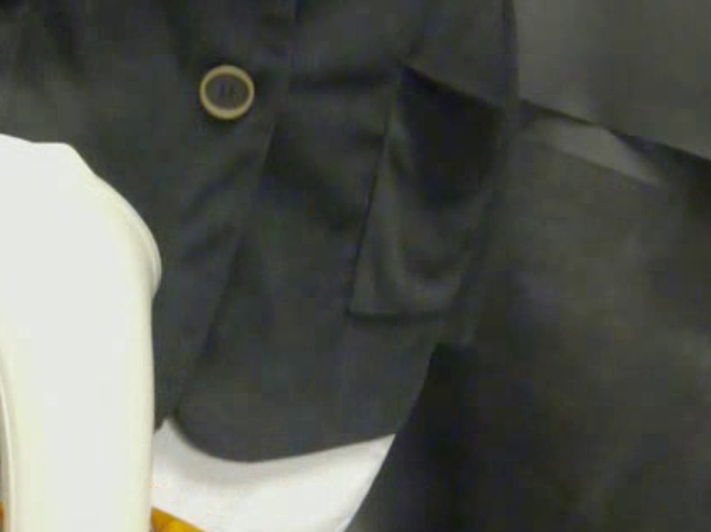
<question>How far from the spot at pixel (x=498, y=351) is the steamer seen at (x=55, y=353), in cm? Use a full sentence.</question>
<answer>Measured in 3D, the distance from the steamer seen at (x=55, y=353) to the spot at pixel (x=498, y=351) is 55.3 cm.</answer>
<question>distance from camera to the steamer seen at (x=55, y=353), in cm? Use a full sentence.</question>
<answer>The steamer seen at (x=55, y=353) has a depth from the camera of 10.1 cm.</answer>
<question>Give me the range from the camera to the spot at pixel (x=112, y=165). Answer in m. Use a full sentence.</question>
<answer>Along the camera's viewing axis, the spot at pixel (x=112, y=165) is 0.189 m out.</answer>
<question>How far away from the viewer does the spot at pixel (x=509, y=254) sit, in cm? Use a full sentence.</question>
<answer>In this image, the depth of the spot at pixel (x=509, y=254) is roughly 59.9 cm.</answer>
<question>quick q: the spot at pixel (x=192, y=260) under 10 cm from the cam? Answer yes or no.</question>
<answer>No</answer>
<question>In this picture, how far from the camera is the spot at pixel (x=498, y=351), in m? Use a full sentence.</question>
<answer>Measured from the camera, the spot at pixel (x=498, y=351) is 0.597 m away.</answer>
